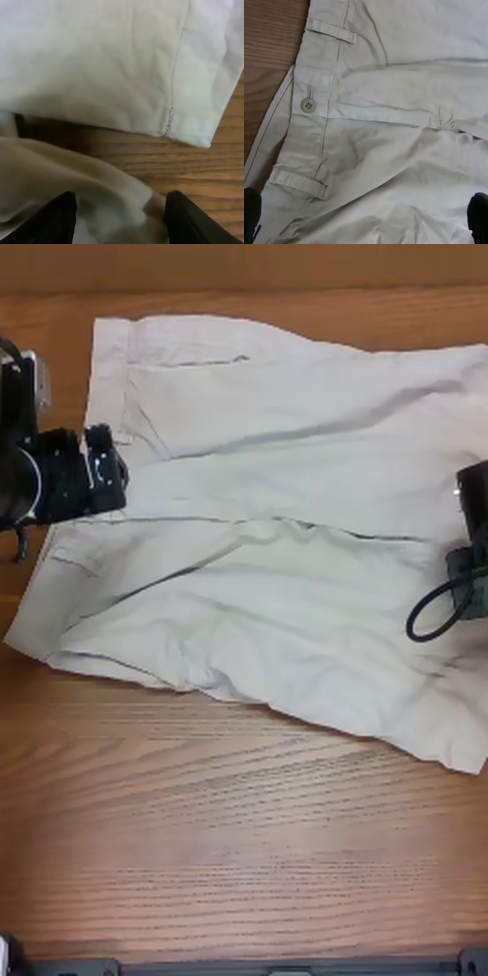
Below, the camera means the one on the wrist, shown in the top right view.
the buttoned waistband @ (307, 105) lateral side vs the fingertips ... left
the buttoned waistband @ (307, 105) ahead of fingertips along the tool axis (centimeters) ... 16.6
